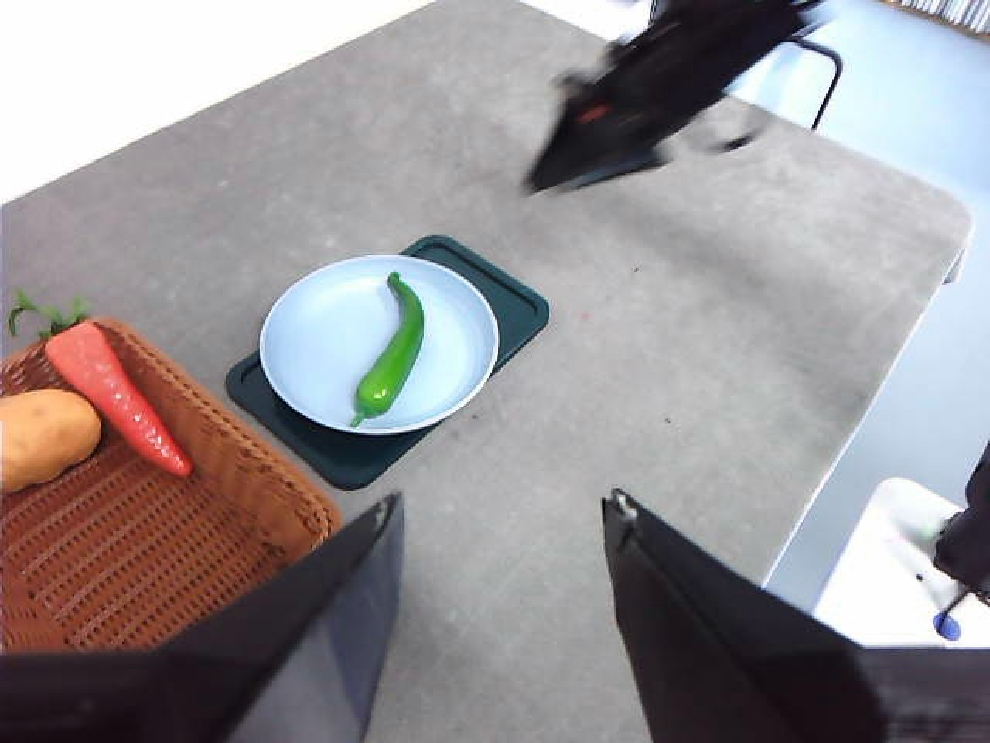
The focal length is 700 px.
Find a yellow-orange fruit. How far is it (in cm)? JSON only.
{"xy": [45, 438], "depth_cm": 48.4}
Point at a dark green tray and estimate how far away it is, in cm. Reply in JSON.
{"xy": [503, 302], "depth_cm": 67.1}
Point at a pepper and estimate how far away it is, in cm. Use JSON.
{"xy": [390, 353], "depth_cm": 60.1}
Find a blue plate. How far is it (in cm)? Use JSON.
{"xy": [311, 332], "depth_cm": 63.2}
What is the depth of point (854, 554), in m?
0.54
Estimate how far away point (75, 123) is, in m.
0.73
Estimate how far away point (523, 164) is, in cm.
81.5
